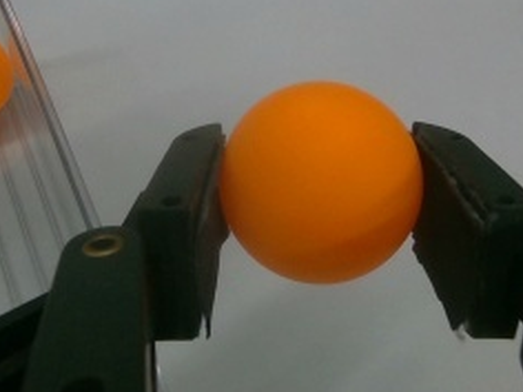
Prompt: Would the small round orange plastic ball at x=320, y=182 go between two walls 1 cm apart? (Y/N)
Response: N

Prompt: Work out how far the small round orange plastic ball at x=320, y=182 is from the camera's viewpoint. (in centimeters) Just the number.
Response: 7.9

